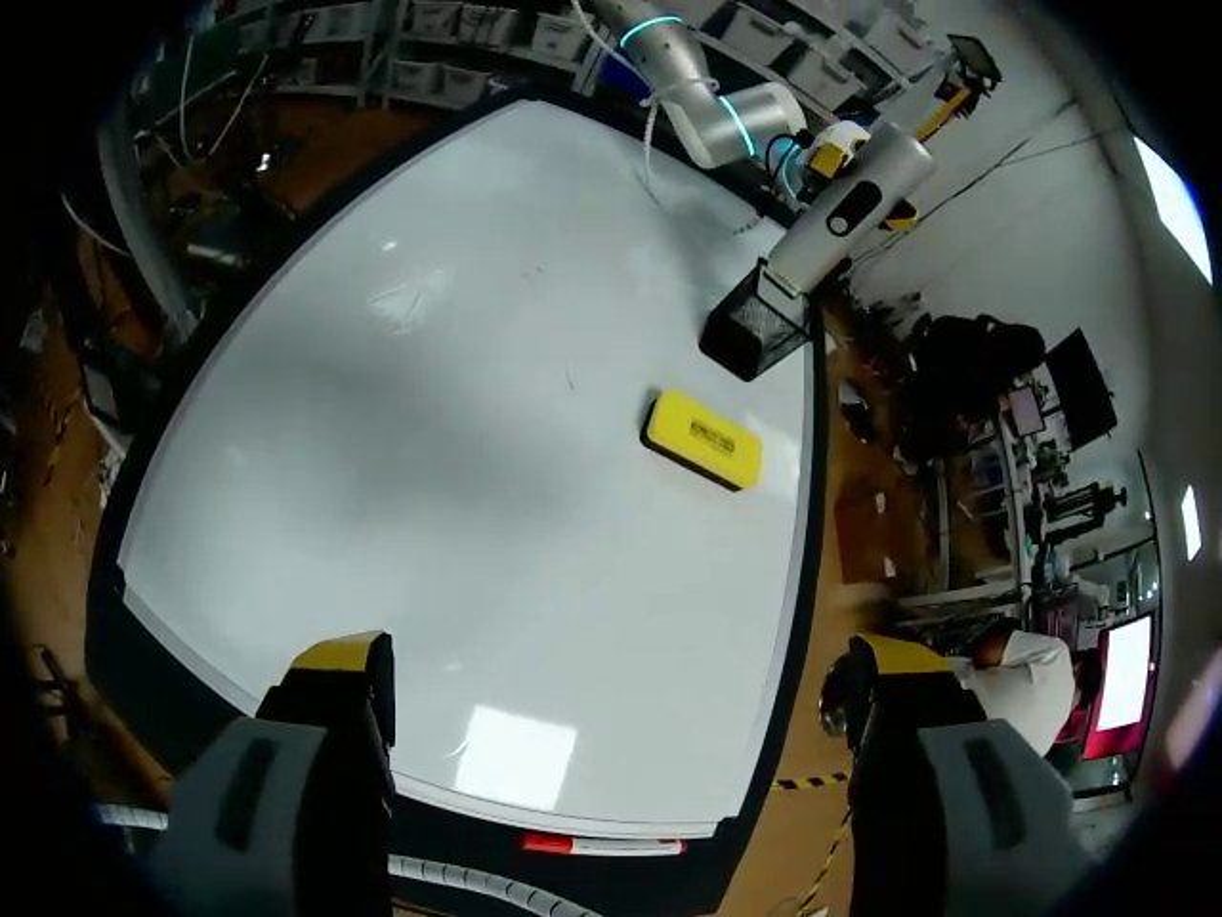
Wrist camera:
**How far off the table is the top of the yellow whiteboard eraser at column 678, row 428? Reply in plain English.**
Its top is 2.6 cm up.

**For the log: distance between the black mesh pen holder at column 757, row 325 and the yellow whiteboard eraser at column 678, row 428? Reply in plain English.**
Just about 12.9 cm.

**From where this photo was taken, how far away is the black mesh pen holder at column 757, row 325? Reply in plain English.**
I'd say 34.4 cm.

